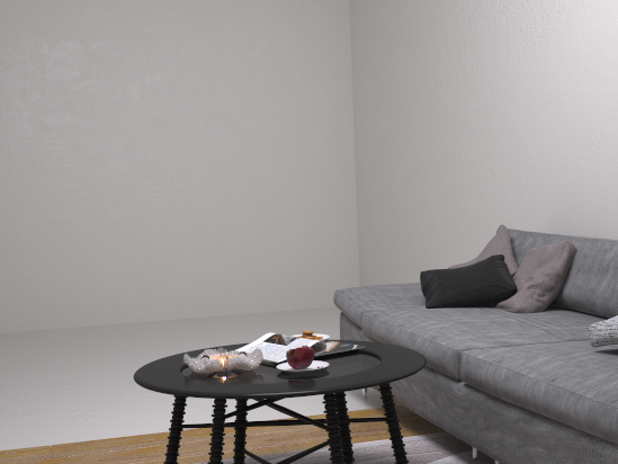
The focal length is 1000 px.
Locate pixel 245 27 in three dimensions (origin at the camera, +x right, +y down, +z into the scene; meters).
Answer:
(-0.51, -1.66, 8.05)

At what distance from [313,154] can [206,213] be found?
1.00 m

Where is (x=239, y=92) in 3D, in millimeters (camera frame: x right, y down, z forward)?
(-564, -1125, 8058)

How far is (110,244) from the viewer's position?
7848 millimetres

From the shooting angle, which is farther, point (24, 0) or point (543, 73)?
point (24, 0)

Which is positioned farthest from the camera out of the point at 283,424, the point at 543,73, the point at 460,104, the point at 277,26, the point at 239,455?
the point at 277,26

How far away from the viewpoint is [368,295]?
4.78m

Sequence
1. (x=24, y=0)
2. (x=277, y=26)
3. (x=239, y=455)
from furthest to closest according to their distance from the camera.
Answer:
(x=277, y=26)
(x=24, y=0)
(x=239, y=455)

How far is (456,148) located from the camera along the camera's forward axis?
626 centimetres

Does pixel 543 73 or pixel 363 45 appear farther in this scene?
pixel 363 45

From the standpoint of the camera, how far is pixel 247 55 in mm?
8062

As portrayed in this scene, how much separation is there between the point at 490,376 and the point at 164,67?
530cm

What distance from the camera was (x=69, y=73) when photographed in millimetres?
7715

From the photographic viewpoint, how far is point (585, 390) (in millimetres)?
2720

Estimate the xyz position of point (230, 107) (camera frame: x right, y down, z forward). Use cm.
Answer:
(-63, -100, 805)

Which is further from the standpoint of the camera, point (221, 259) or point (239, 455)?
point (221, 259)

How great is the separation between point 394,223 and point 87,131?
8.11ft

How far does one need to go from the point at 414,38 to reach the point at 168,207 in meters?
2.43

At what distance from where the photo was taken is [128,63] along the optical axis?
25.7 ft

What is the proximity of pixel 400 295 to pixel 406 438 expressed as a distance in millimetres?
954

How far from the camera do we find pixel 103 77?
7.78 meters

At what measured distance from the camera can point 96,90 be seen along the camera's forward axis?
7.77 metres

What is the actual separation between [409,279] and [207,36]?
2564mm
